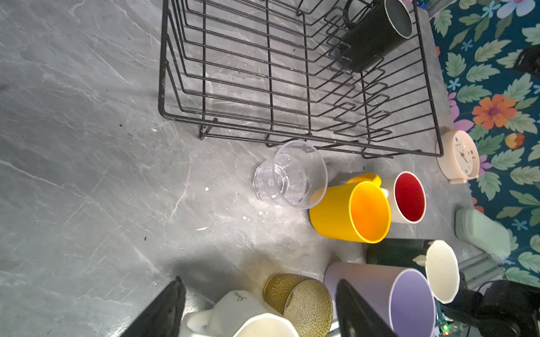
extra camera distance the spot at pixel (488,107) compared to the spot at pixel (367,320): 578 millimeters
